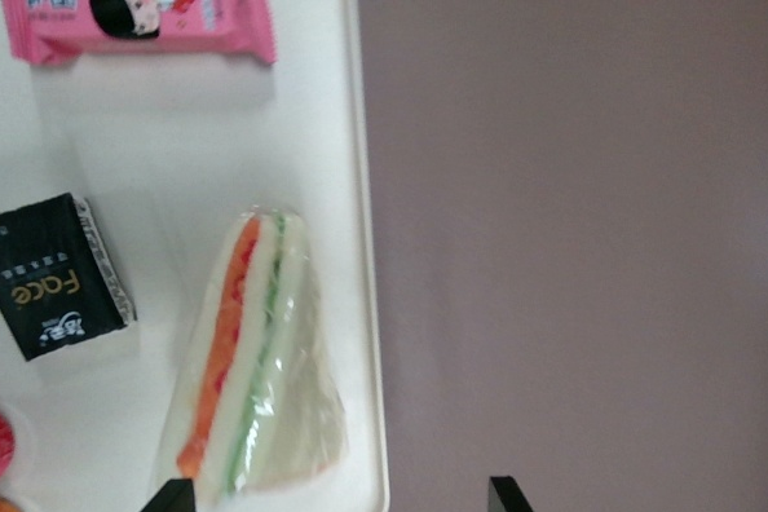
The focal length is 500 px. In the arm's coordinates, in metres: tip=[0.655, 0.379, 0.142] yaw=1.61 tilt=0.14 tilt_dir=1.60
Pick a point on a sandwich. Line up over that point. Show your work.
Sandwich: at (254, 362)
Going straight down, the gripper lands at: (330, 373)
Error right in the picture ≈ -0.034 m
Error up in the picture ≈ 0.023 m
Picture right, in the arm's axes = (cos(yaw), sin(yaw)) = (cos(1.61), sin(1.61)) = (-0.039, 0.999)
Picture up, in the arm's axes = (-sin(yaw), cos(yaw)) = (-0.999, -0.039)
Move = error right * picture right + error up * picture up = -0.034 * (-0.039, 0.999) + 0.023 * (-0.999, -0.039) = (-0.022, -0.035) m
New position = tip + move = (0.655, 0.379) + (-0.022, -0.035) = (0.633, 0.344) m
Distance to move = sqrt((-0.022)^2 + (-0.035)^2) = 0.041 m
Lined up already (within 0.02 m)? 0.041 >= 0.02, so no
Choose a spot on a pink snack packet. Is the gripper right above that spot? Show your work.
Pink snack packet: at (140, 25)
Going straight down, the gripper lands at: (330, 373)
Error right in the picture ≈ -0.082 m
Error up in the picture ≈ 0.176 m
Picture right, in the arm's axes = (cos(yaw), sin(yaw)) = (cos(1.61), sin(1.61)) = (-0.039, 0.999)
Picture up, in the arm's axes = (-sin(yaw), cos(yaw)) = (-0.999, -0.039)
Move = error right * picture right + error up * picture up = -0.082 * (-0.039, 0.999) + 0.176 * (-0.999, -0.039) = (-0.173, -0.089) m
New position = tip + move = (0.655, 0.379) + (-0.173, -0.089) = (0.482, 0.290) m
Distance to move = sqrt((-0.173)^2 + (-0.089)^2) = 0.195 m
Lined up (within 0.02 m)? 0.195 >= 0.02, so no
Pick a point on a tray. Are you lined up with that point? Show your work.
Tray: at (361, 233)
Going straight down, the gripper lands at: (330, 373)
Error right in the picture ≈ 0.021 m
Error up in the picture ≈ 0.080 m
Picture right, in the arm's axes = (cos(yaw), sin(yaw)) = (cos(1.61), sin(1.61)) = (-0.039, 0.999)
Picture up, in the arm's axes = (-sin(yaw), cos(yaw)) = (-0.999, -0.039)
Move = error right * picture right + error up * picture up = 0.021 * (-0.039, 0.999) + 0.080 * (-0.999, -0.039) = (-0.081, 0.018) m
New position = tip + move = (0.655, 0.379) + (-0.081, 0.018) = (0.574, 0.397) m
Distance to move = sqrt((-0.081)^2 + 0.018^2) = 0.083 m
Lined up (within 0.02 m)? 0.083 >= 0.02, so no
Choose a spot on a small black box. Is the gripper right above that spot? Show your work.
Small black box: at (45, 273)
Going straight down, the gripper lands at: (330, 373)
Error right in the picture ≈ -0.138 m
Error up in the picture ≈ 0.062 m
Picture right, in the arm's axes = (cos(yaw), sin(yaw)) = (cos(1.61), sin(1.61)) = (-0.039, 0.999)
Picture up, in the arm's axes = (-sin(yaw), cos(yaw)) = (-0.999, -0.039)
Move = error right * picture right + error up * picture up = -0.138 * (-0.039, 0.999) + 0.062 * (-0.999, -0.039) = (-0.057, -0.140) m
New position = tip + move = (0.655, 0.379) + (-0.057, -0.140) = (0.598, 0.239) m
Distance to move = sqrt((-0.057)^2 + (-0.140)^2) = 0.151 m
Lined up (within 0.02 m)? 0.151 >= 0.02, so no
